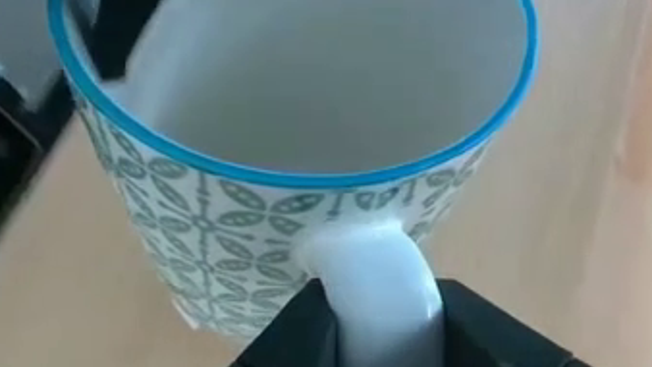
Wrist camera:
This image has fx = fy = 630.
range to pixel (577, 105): 23.7 cm.
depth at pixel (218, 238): 10.7 cm.
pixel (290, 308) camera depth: 9.1 cm.
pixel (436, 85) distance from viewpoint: 13.0 cm.
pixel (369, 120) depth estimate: 14.4 cm.
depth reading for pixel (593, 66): 24.4 cm.
